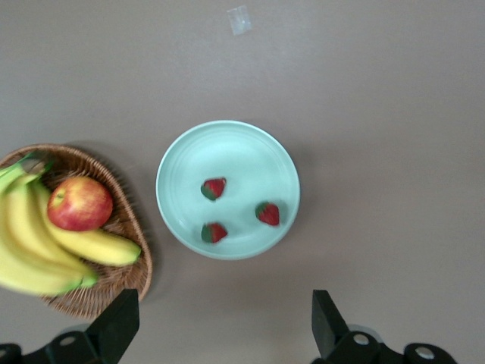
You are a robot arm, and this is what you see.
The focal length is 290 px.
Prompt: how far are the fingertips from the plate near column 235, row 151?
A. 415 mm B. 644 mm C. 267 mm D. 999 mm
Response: C

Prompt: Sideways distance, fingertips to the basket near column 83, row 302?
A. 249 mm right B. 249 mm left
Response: B

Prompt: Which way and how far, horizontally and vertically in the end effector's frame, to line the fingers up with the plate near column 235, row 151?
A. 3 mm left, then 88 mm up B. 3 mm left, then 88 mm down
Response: A

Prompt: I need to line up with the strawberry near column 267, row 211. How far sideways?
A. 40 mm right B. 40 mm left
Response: A

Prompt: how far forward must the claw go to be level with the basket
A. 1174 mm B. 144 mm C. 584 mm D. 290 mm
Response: D

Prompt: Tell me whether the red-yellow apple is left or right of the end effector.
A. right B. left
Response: B

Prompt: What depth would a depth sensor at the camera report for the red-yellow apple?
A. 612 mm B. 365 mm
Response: B

